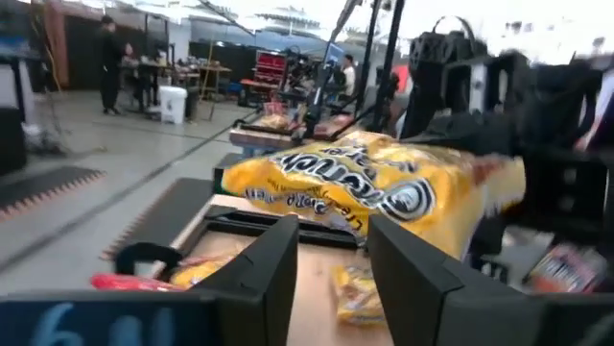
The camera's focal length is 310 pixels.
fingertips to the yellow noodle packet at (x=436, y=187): 0.061m.
